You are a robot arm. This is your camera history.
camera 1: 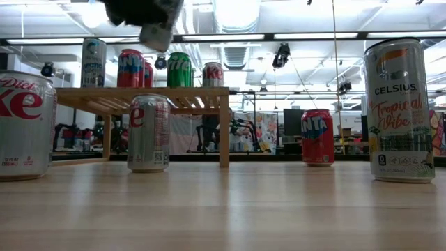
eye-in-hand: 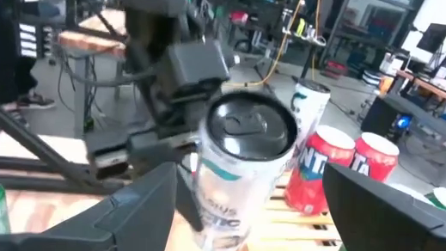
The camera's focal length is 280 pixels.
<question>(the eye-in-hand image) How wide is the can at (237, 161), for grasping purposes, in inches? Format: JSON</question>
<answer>{"value_in": 2.1}</answer>
